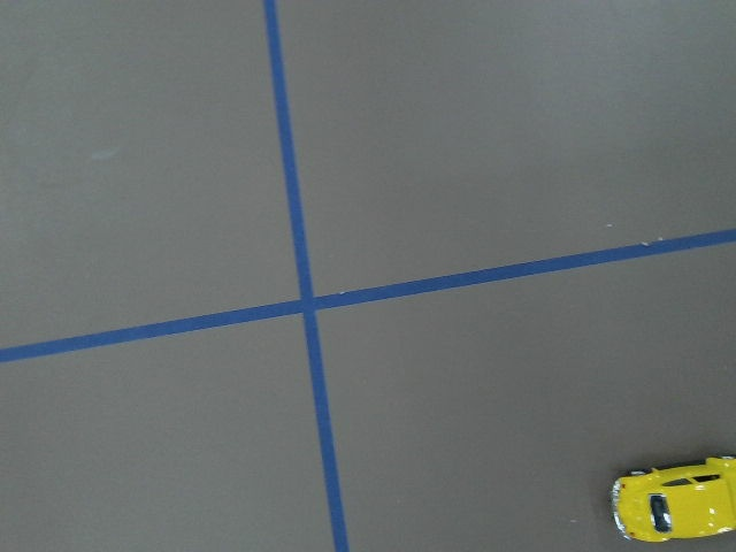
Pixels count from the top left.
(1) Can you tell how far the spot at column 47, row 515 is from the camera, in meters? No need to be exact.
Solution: Approximately 0.38 meters
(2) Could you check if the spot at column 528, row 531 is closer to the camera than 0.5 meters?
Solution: Yep
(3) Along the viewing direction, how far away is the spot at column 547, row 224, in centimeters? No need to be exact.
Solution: Approximately 41 centimeters
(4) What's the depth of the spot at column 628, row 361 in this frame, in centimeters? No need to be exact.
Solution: Approximately 40 centimeters
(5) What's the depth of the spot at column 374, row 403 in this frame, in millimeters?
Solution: Approximately 396 millimeters
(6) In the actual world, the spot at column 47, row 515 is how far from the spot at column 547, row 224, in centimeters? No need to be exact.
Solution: Approximately 43 centimeters
